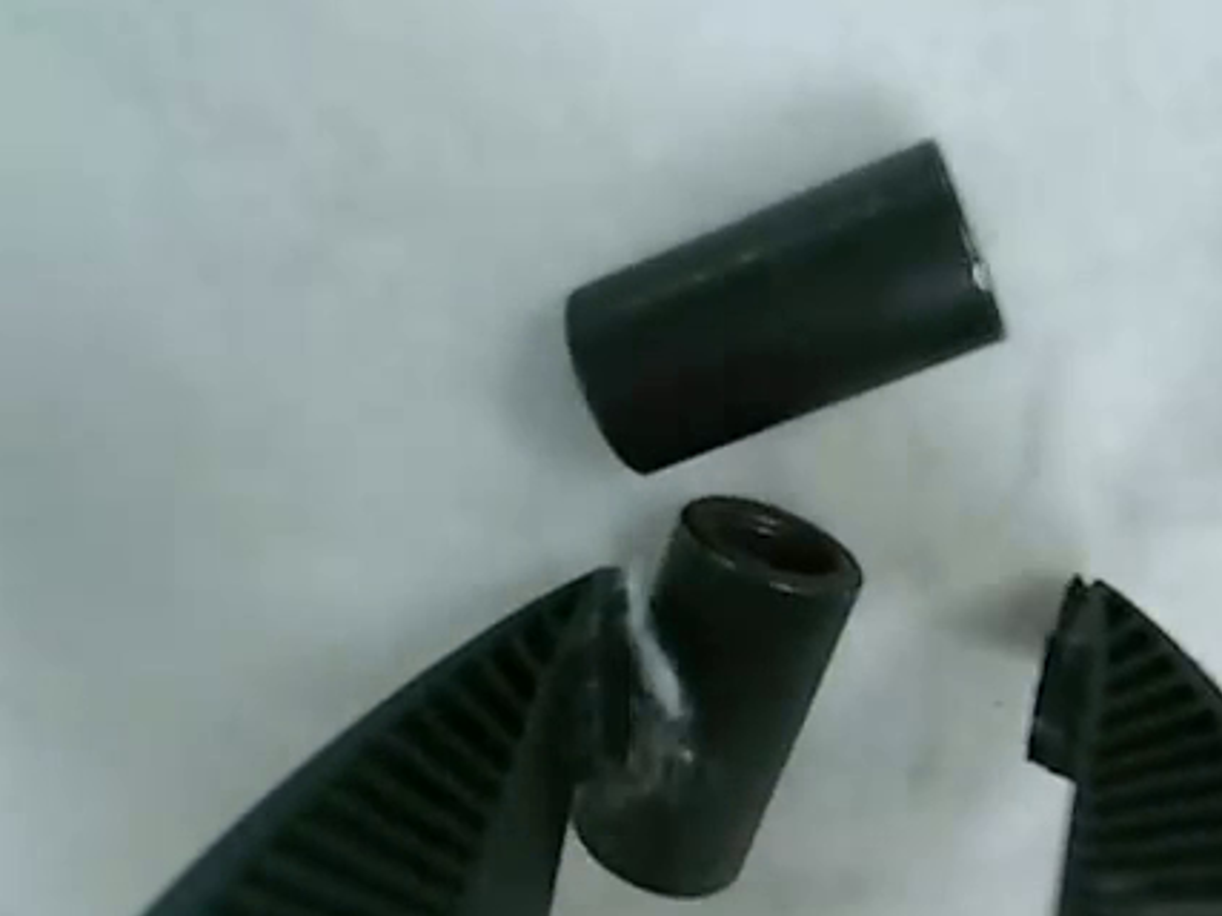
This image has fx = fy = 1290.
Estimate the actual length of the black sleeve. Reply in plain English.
Best guess, 4.2cm.
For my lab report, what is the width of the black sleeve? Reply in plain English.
1.8cm, roughly.
